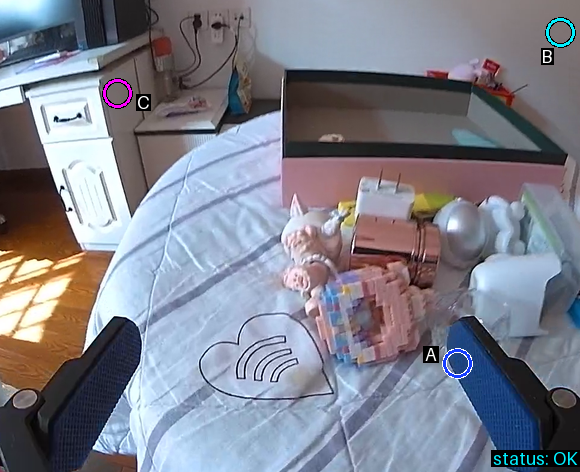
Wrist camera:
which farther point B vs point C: Point B
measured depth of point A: 0.10 m
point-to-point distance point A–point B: 1.88 m
